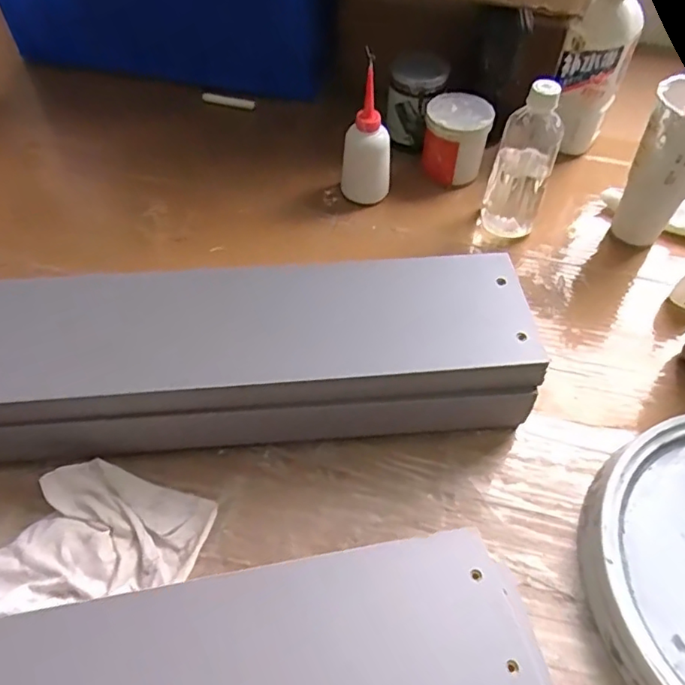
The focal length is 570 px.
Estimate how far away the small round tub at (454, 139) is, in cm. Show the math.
Opposite edges: (458, 92), (458, 187)
True size: about 12.4 cm
Apparent size = 187 - 92 = 95 px
Depth = focal length * true size / apparent size = 570 * 12.4 / 95 = 74.4 cm
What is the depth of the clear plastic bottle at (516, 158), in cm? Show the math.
Opposite edges: (551, 79), (498, 237)
True size: about 19.0 cm
Apparent size = sqrt((551 - 498)^2 + (237 - 79)^2) = 167 px
Depth = focal length * true size / apparent size = 570 * 19.0 / 167 = 64.9 cm
